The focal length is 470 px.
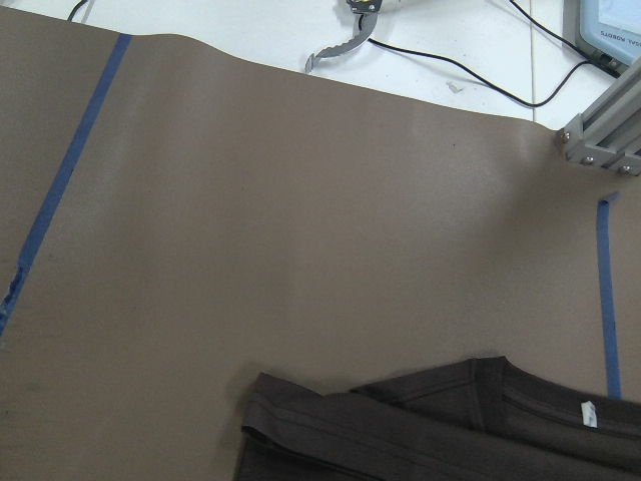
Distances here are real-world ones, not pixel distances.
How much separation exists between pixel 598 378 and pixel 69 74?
0.441 m

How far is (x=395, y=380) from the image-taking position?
298 millimetres

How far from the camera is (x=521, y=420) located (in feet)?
0.982

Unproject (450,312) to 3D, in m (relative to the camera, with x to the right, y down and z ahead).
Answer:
(0.089, 0.048, 0.322)

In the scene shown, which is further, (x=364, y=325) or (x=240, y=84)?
(x=240, y=84)

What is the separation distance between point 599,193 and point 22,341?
16.83 inches

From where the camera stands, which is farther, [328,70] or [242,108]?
[328,70]

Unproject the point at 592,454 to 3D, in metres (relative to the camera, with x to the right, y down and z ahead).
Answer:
(0.175, 0.136, 0.298)

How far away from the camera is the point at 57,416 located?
0.265m

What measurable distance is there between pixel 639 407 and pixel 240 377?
26.8 cm

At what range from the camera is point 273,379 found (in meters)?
0.289

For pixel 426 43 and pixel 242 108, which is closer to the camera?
pixel 242 108

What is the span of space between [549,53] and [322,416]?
1.748ft

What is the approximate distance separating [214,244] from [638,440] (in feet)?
1.020

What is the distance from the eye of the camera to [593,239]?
1.181 ft

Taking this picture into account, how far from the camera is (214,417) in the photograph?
27.6 centimetres

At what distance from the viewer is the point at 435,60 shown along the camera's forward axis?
1.797ft

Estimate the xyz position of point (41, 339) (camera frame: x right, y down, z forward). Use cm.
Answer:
(-16.8, 5.8, 27.9)

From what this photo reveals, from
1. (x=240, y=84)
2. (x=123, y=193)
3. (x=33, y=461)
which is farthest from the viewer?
(x=240, y=84)

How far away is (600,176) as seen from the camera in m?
0.383

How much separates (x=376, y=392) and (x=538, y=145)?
0.803ft

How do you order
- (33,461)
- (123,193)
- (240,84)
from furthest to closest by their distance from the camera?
(240,84) > (123,193) > (33,461)

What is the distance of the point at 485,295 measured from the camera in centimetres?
33.0
